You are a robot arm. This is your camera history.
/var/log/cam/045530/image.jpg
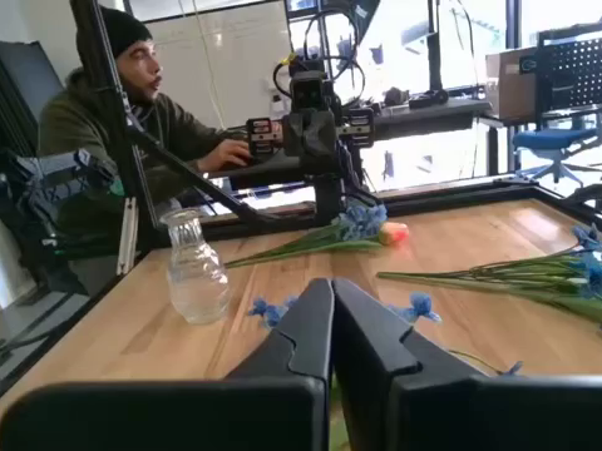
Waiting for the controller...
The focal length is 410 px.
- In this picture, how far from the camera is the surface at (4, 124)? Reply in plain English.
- Close to 107.3 in.
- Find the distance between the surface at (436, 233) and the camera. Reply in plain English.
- Estimated at 25.4 in.
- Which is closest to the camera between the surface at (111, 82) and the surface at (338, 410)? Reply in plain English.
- The surface at (338, 410) is nearer the lens.
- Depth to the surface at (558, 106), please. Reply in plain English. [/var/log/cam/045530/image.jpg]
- Estimated at 83.2 in.
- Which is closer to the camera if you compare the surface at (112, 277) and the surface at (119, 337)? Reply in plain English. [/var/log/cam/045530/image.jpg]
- I'd say the surface at (119, 337).
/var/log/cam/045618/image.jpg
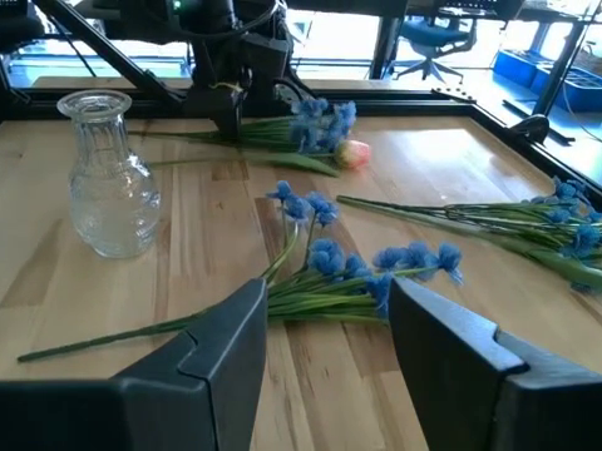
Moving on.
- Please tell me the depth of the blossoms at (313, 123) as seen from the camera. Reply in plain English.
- Maybe 20.0 in.
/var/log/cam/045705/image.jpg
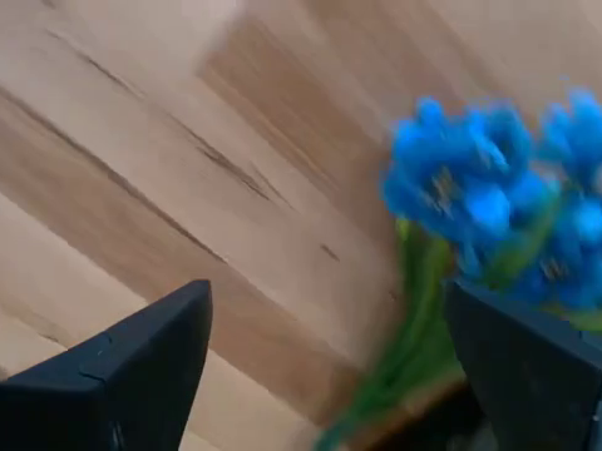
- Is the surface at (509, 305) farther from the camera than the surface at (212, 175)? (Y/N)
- N
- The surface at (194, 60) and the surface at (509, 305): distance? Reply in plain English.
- Looks like 5.7 in.
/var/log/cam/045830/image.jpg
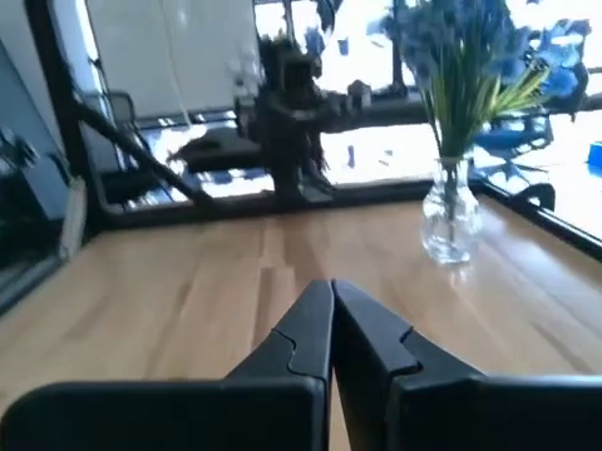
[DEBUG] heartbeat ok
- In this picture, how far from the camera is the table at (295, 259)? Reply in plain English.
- Roughly 22.4 in from the viewpoint.
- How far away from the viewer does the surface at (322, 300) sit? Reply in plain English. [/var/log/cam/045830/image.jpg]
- About 3.5 in from the camera.
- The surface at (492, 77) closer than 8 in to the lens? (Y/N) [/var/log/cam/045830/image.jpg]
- N
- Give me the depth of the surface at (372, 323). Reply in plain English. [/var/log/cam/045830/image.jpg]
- About 3.0 in from the camera.
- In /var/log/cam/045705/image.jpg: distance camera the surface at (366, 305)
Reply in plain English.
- Approximately 8.2 in.
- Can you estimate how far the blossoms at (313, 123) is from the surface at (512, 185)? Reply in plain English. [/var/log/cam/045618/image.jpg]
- About 10.6 in.
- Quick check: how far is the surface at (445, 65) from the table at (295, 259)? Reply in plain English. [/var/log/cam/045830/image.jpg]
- They're about 12.0 in apart.
